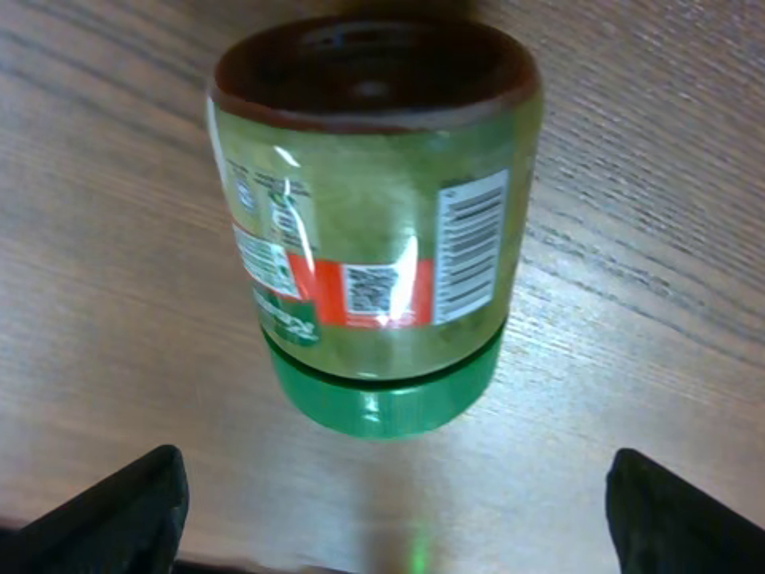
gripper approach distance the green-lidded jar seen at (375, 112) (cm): 1.1
